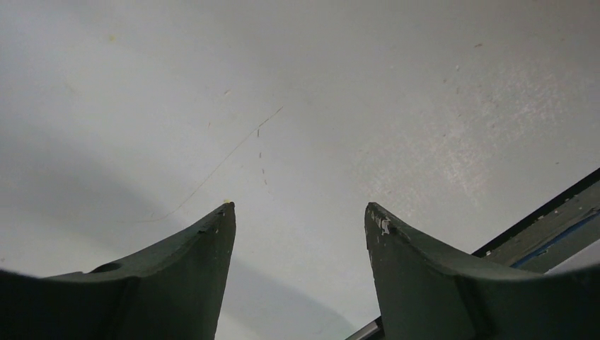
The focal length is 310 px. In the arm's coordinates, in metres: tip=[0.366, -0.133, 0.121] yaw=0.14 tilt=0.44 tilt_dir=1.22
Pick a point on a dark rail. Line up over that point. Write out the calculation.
Dark rail: pixel (559, 219)
Going straight down, the gripper lands at: (271, 132)
Error right in the picture ≈ 0.364 m
Error up in the picture ≈ -0.153 m
Picture right, in the arm's axes = (cos(yaw), sin(yaw)) = (cos(0.14), sin(0.14)) = (0.990, 0.140)
Picture up, in the arm's axes = (-sin(yaw), cos(yaw)) = (-0.140, 0.990)
Move = error right × picture right + error up × picture up = 0.364 × (0.990, 0.140) + (-0.153) × (-0.140, 0.990) = (0.382, -0.101) m
New position = tip + move = (0.366, -0.133) + (0.382, -0.101) = (0.748, -0.234) m
Length of the move = √(0.382² + (-0.101)²) = 0.395 m
Lined up to begin with (within 0.02 m)? 0.395 ≥ 0.02, so no
